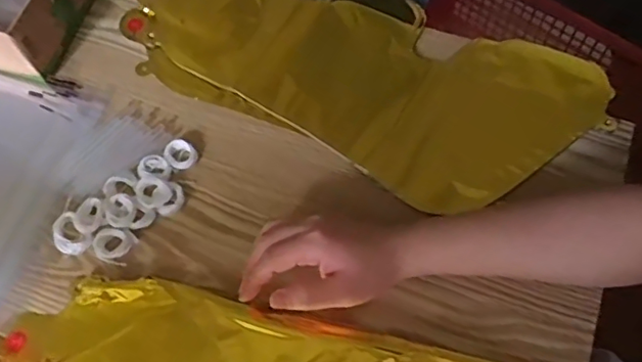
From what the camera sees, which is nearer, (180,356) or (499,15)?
(180,356)

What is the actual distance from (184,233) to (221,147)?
0.084m

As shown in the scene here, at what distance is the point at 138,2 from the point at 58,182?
0.202 m

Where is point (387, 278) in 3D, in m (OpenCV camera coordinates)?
(0.048, 0.070, 0.407)

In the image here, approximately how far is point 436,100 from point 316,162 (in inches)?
4.95

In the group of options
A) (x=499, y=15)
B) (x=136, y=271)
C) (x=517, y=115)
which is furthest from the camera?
(x=499, y=15)

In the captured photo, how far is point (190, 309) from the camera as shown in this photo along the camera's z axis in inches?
17.46

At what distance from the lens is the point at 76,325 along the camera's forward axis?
1.462 ft

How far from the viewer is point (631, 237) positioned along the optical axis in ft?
1.329

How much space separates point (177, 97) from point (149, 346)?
0.734 feet

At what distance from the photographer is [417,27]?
57.2 centimetres

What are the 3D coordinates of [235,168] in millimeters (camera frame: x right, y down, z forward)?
(-75, -11, 501)

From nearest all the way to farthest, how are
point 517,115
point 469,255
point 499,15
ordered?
1. point 469,255
2. point 517,115
3. point 499,15

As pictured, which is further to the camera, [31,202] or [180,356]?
[31,202]

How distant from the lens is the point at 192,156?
50.3cm

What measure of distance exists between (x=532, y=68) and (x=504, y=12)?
0.551m

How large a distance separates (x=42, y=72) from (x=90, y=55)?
0.047 m

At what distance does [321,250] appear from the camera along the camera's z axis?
40.1 centimetres

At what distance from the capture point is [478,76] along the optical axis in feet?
1.746

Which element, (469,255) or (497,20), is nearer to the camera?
(469,255)

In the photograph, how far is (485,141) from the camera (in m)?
0.516

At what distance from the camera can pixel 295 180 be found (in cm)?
49.6

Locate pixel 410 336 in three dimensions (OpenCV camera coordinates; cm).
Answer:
(6.8, 11.9, 43.6)
